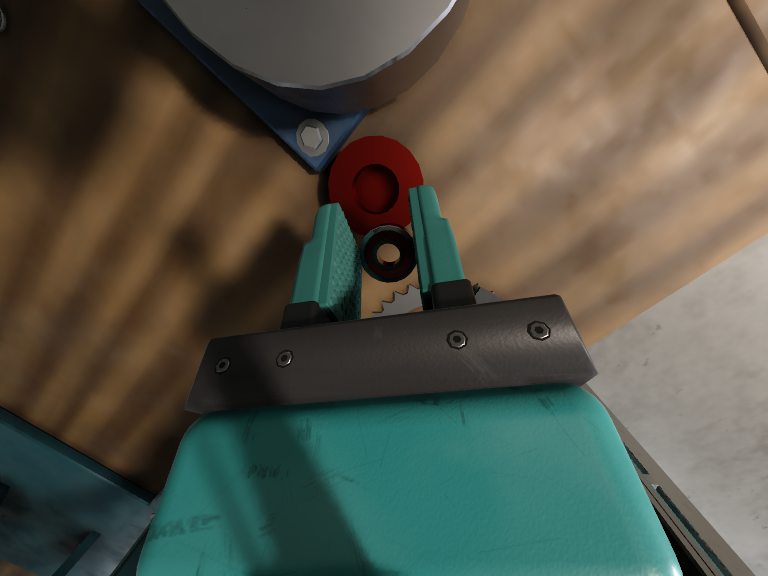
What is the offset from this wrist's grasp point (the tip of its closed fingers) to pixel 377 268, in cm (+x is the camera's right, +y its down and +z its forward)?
(-0.3, 1.8, 1.3)

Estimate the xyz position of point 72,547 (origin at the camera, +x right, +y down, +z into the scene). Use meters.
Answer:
(-0.445, 0.371, 0.386)

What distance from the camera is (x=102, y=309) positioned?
24.3cm

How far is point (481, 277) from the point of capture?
0.202 m

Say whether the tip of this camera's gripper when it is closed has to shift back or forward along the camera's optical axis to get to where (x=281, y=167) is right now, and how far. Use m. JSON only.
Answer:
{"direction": "forward", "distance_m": 0.057}

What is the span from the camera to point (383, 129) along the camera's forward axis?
17.2 centimetres

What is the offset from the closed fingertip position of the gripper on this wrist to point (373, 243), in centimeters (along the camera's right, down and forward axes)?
(-0.4, 0.6, 0.8)

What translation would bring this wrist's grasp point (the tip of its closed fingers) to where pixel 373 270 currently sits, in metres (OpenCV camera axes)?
(-0.005, 0.019, 0.013)

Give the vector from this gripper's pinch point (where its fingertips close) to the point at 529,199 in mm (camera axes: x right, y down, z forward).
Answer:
(97, -30, 51)

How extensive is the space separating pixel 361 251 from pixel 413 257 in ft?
0.087

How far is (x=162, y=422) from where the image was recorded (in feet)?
0.954

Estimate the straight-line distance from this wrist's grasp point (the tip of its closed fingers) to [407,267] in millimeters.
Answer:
25

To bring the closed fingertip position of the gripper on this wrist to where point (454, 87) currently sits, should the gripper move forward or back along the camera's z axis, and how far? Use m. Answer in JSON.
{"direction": "forward", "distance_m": 0.032}

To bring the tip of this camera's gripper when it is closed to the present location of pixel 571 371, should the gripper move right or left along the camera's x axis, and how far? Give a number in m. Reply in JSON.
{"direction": "right", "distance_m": 0.038}

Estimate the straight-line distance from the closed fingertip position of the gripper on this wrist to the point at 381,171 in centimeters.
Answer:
6.9

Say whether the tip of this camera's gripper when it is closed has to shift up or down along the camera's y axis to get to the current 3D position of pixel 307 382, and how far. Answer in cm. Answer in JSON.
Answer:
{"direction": "down", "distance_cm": 5.1}

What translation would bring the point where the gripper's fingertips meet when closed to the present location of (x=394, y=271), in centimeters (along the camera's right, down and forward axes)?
(0.6, 2.0, 1.2)

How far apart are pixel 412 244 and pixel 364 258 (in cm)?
2.6

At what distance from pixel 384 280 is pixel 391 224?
0.029m

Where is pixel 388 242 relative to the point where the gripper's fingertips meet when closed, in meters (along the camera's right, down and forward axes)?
(0.003, 0.006, 0.007)
